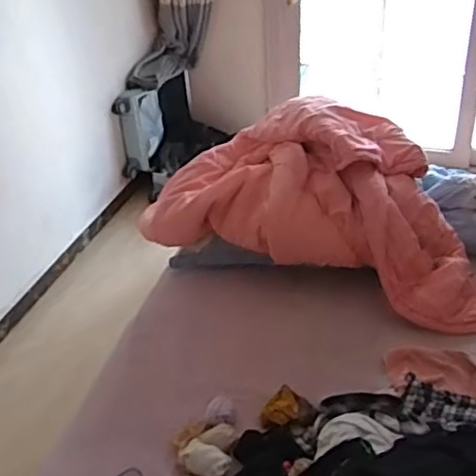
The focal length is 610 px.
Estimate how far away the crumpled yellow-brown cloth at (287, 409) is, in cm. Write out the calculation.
Edges: (260, 413), (316, 413)
Real size ≈ 11.9 cm
Apparent size = 316 - 260 = 56 px
Distance = focal length · real size / apparent size = 610 · 11.9 / 56 = 129.6 cm
